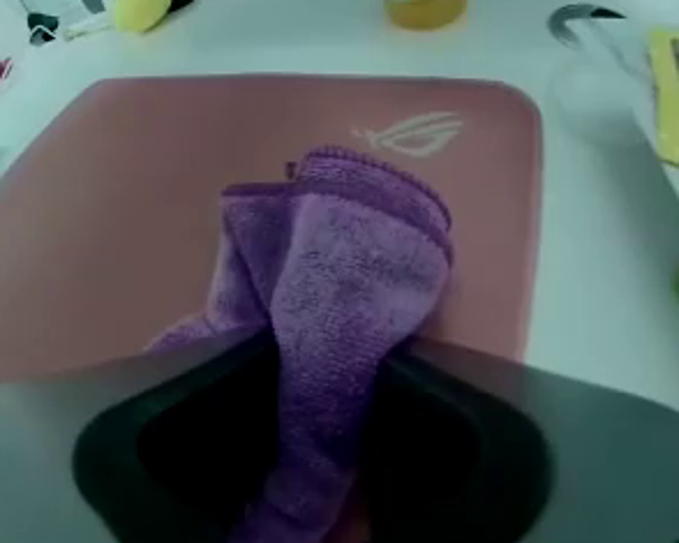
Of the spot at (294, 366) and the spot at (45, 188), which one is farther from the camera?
The spot at (45, 188)
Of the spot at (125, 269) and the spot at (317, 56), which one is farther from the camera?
The spot at (317, 56)
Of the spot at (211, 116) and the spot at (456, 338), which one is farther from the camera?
The spot at (211, 116)
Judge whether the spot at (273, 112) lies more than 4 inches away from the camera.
Yes
